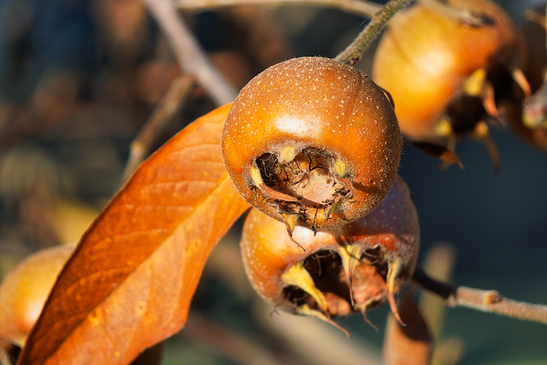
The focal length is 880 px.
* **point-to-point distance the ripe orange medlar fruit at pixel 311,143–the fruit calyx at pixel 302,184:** 1.7 cm
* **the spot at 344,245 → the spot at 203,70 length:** 9.1 cm
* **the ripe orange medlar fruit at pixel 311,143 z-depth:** 16.8 cm
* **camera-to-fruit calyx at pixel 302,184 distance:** 18.2 cm
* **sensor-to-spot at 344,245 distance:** 19.5 cm
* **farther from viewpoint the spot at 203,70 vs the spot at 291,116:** the spot at 203,70
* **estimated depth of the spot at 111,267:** 21.1 cm
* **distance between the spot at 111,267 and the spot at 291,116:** 6.9 cm
